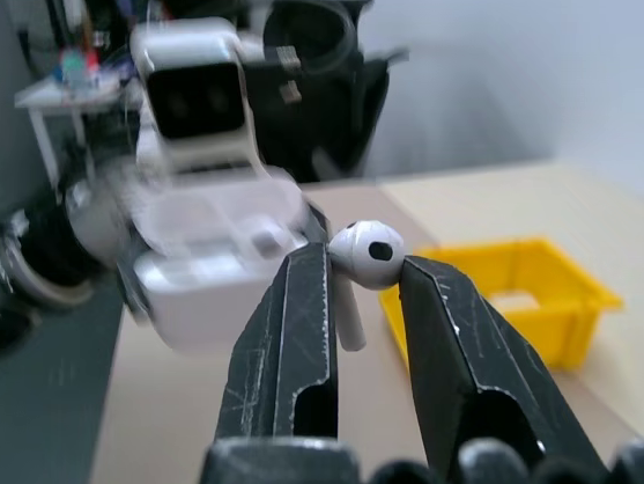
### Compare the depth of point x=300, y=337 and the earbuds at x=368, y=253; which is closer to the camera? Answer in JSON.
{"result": "point x=300, y=337"}

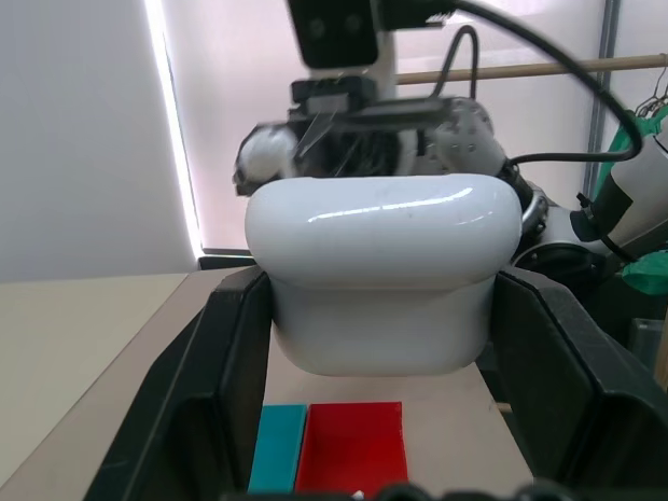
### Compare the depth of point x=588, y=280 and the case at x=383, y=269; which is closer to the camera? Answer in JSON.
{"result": "case at x=383, y=269"}

